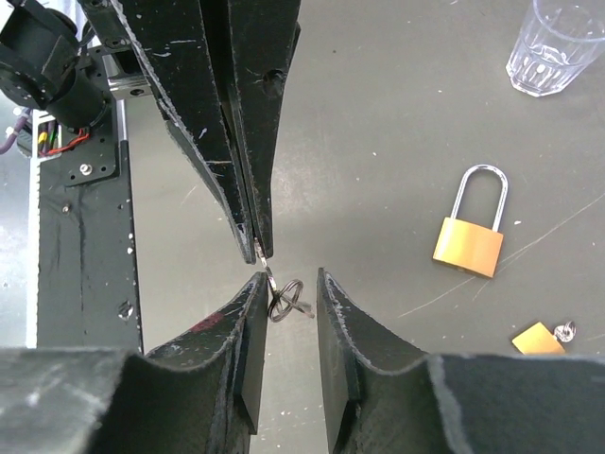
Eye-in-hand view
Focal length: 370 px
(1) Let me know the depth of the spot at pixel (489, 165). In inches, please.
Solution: 15.1 in
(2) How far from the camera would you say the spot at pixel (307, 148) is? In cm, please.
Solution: 42.2 cm
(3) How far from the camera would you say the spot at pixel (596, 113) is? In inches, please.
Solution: 15.2 in
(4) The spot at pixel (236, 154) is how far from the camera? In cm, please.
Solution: 13.4 cm
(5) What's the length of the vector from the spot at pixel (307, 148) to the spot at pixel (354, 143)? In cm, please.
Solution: 5.3 cm
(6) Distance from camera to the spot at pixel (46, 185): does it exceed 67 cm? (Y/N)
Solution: N
